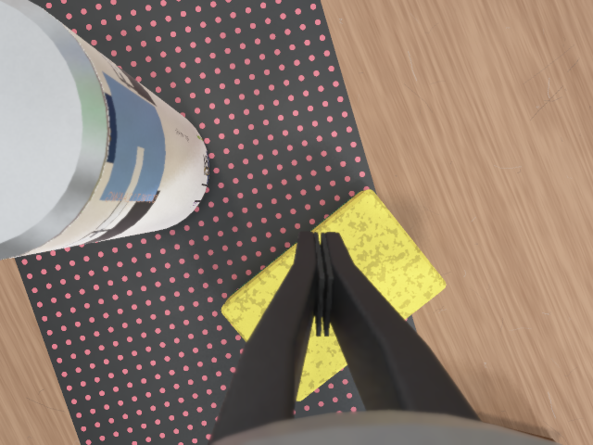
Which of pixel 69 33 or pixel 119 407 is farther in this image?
pixel 119 407

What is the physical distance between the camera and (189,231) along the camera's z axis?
196mm

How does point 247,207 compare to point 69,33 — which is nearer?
point 69,33

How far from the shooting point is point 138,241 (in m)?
0.20

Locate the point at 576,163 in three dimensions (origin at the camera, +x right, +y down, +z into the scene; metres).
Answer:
(0.166, -0.035, 0.193)

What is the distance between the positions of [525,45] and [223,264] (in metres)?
0.22

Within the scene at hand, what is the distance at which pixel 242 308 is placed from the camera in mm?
173

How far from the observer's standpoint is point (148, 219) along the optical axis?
0.456 ft

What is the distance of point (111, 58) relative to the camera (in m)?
0.19

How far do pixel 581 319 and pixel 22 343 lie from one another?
34.3 centimetres

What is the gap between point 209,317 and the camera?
0.652 feet

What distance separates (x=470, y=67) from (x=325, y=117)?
0.09 meters

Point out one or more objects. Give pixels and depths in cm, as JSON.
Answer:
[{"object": "can", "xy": [84, 143], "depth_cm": 8.5}, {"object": "sponge", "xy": [371, 254], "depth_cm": 17.1}]

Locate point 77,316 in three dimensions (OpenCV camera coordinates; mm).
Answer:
(-134, 58, 199)

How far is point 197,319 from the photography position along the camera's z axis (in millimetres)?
199

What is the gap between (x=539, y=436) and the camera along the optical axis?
0.20m

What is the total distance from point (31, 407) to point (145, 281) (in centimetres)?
10.8

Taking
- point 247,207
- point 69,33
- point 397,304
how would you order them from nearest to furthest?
point 69,33, point 397,304, point 247,207
